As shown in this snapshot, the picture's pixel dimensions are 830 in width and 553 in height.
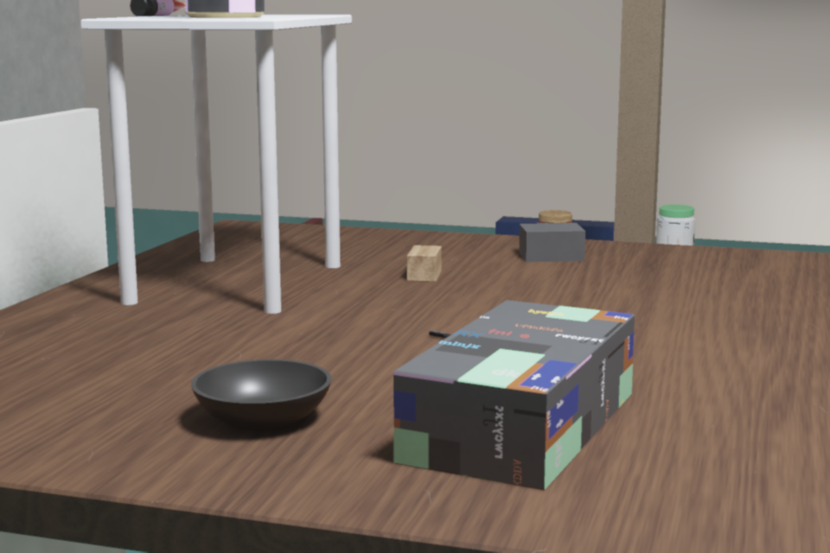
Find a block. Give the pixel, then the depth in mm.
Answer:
[552,242], 1184 mm

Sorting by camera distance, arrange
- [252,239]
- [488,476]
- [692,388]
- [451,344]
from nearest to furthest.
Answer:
[488,476] → [451,344] → [692,388] → [252,239]

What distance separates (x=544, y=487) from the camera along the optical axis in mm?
640

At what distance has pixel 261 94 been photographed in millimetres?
957

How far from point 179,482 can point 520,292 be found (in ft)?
1.575

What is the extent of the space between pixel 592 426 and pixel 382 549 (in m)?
0.179

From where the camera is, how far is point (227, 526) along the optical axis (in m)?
0.616

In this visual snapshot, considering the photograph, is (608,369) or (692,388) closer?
(608,369)

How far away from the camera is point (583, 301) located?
1.036 metres

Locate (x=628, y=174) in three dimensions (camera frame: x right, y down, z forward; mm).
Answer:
(447, -215, 2505)

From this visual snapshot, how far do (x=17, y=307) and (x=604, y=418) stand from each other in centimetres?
54.1

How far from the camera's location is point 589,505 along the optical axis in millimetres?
622

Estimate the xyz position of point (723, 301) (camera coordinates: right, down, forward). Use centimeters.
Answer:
(26.7, 2.2, 103.2)

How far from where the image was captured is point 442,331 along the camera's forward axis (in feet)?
3.099

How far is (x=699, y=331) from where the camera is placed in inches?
37.11

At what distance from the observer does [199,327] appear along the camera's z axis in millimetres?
956

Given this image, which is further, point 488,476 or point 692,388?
point 692,388

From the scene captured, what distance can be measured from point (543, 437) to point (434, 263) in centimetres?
48.2

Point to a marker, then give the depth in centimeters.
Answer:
[155,7], 106.1 centimeters
